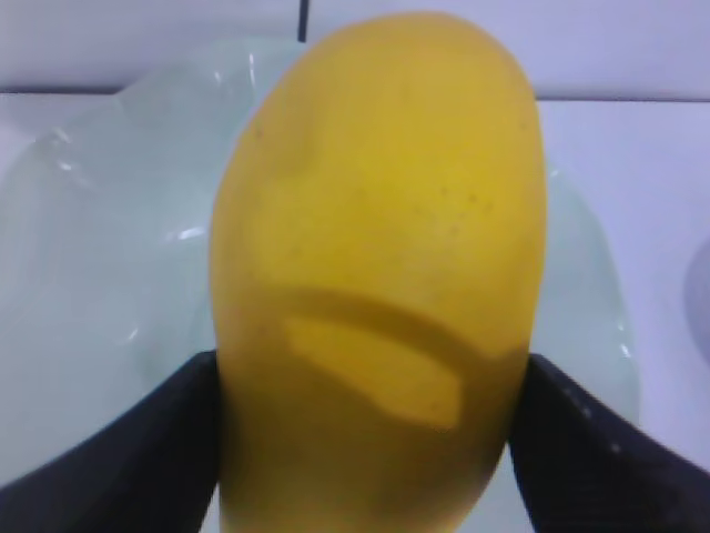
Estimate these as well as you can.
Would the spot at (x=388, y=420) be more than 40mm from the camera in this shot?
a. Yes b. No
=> a. Yes
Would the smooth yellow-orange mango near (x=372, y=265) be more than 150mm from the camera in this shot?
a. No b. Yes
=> a. No
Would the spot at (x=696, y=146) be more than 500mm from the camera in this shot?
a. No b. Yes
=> a. No
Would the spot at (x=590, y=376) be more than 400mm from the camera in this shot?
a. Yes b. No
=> b. No
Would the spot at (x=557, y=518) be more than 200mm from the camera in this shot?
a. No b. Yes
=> a. No
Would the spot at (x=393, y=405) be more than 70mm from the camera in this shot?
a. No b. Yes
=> b. Yes
